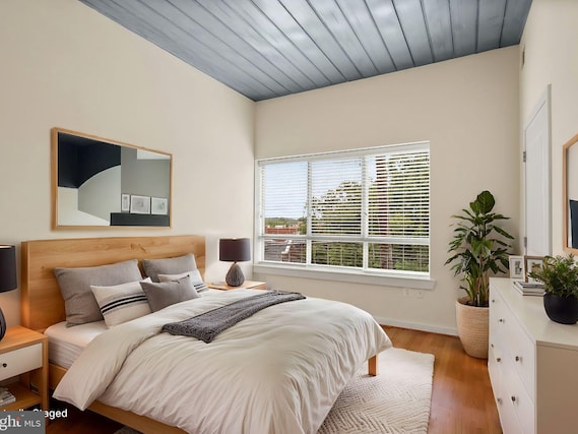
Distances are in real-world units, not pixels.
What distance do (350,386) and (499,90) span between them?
3.18 m

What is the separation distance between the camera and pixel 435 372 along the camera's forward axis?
2.71m

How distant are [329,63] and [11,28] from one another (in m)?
2.74

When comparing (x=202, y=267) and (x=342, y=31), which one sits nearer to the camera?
(x=342, y=31)

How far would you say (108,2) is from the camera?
271cm

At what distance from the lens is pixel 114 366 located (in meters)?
1.79

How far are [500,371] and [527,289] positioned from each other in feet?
1.72

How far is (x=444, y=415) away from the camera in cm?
212

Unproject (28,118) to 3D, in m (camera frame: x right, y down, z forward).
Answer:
(-1.86, -0.71, 2.42)

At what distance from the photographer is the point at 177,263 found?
10.7ft

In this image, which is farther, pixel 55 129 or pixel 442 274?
pixel 442 274

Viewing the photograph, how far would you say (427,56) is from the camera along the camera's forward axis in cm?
347

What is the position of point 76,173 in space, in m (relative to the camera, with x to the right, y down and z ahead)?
(-1.71, -0.35, 2.72)

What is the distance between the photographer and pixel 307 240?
4529 mm

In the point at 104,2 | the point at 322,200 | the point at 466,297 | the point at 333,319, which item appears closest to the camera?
the point at 333,319

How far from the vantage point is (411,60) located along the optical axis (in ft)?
11.7

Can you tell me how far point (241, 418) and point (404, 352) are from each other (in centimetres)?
216

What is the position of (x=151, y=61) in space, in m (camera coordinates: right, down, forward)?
(-1.36, -1.55, 3.33)

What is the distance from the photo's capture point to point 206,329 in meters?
1.94

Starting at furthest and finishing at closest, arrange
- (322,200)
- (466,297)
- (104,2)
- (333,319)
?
1. (322,200)
2. (466,297)
3. (104,2)
4. (333,319)

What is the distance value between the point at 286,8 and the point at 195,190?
2095 millimetres

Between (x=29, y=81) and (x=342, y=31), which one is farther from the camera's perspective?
(x=342, y=31)

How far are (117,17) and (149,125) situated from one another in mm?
926
